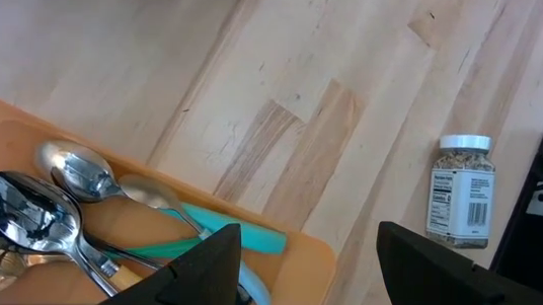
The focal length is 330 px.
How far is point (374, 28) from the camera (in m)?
0.308
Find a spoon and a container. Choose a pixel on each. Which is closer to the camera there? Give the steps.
Spoon: pixel (32, 212), depth ~ 19.6 cm
Container: pixel (461, 197), depth ~ 29.8 cm
Depths: 19.6 < 29.8
Answer: spoon
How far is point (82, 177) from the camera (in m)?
0.219
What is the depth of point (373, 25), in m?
0.307
